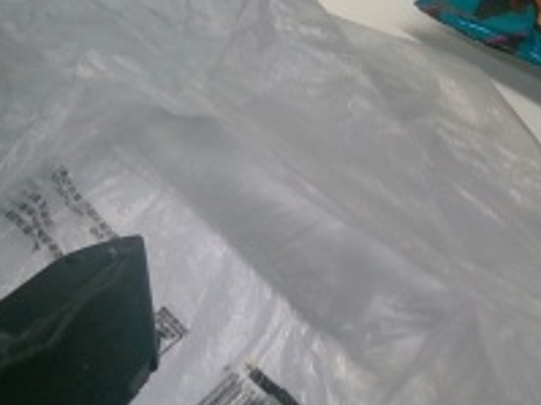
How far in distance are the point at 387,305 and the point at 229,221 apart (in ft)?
0.25

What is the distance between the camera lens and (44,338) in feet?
0.23

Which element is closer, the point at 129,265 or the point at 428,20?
the point at 129,265

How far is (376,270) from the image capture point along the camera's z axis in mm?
227

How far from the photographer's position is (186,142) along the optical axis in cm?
27.9

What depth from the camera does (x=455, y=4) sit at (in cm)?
28.1

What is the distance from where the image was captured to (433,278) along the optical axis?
218 mm

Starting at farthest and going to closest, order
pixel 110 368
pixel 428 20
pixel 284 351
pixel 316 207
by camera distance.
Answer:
pixel 428 20 > pixel 316 207 > pixel 284 351 > pixel 110 368

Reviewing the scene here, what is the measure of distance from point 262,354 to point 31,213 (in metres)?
0.11

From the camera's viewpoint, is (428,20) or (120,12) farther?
(428,20)

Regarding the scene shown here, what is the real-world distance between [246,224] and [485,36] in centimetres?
14.9

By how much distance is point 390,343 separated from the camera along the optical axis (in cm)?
20.7

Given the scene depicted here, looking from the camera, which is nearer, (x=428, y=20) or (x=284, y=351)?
(x=284, y=351)

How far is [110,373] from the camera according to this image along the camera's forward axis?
79 mm

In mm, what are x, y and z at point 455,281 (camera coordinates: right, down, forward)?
(69, 30, 214)

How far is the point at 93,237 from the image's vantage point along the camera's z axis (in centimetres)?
25.1

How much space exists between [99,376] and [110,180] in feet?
0.65

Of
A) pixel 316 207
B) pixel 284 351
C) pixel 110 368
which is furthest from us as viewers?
pixel 316 207

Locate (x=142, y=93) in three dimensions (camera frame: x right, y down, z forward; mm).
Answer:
(-47, -41, 239)

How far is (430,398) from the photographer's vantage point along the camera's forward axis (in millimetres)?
191

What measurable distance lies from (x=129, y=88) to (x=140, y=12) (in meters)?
0.04

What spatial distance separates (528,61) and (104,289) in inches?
9.88

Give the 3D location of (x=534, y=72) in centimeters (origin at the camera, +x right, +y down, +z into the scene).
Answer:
(13.3, -6.7, 28.3)
